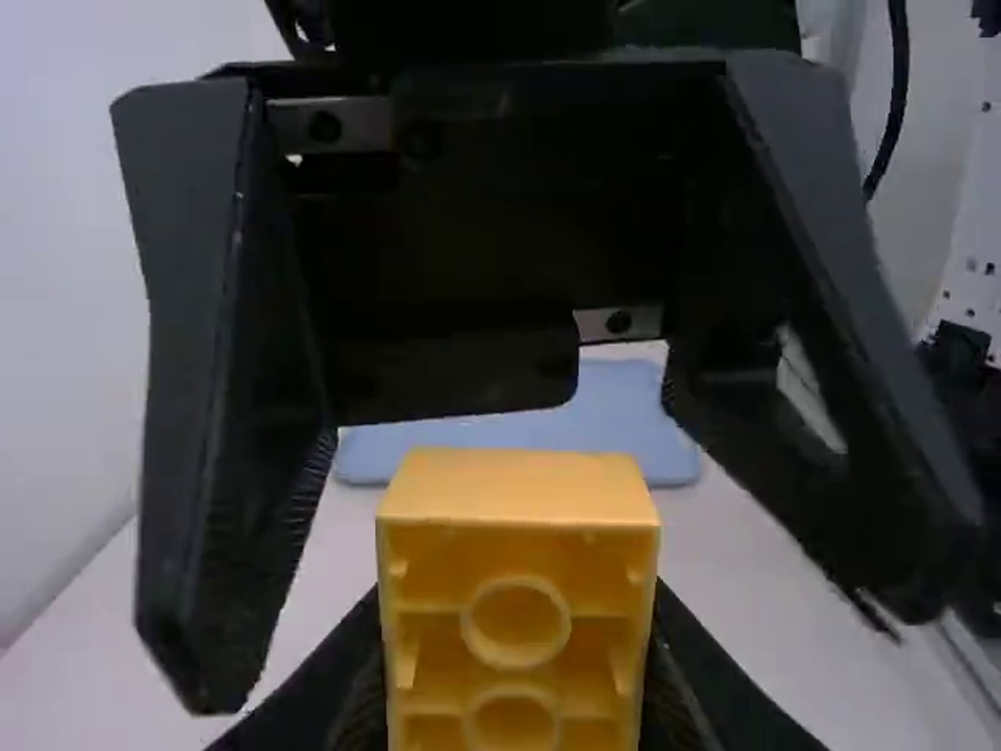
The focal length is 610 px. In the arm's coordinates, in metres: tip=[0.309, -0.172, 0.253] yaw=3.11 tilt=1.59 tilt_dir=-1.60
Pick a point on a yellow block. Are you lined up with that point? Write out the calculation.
Yellow block: pixel (518, 509)
Going straight down, the gripper lands at: (516, 603)
Offset right in the image ~ 0.002 m
Offset up in the image ~ -0.010 m, ignoring height (the point only appears above the landing spot because of the viewpoint)
Image right, in the arm's axes = (cos(yaw), sin(yaw)) = (cos(3.11), sin(3.11)) = (-1.000, 0.032)
Image up, in the arm's axes = (-sin(yaw), cos(yaw)) = (-0.032, -1.000)
Move = offset right * image right + offset up * image up = 0.002 * (-1.000, 0.032) + (-0.010) * (-0.032, -1.000) = (-0.002, 0.010) m
Target = tip + move = (0.309, -0.172) + (-0.002, 0.010) = (0.307, -0.162) m
Distance to move = sqrt((-0.002)**2 + 0.010**2) = 0.010 m
Lined up (within 0.02 m)? 0.010 < 0.02, so yes
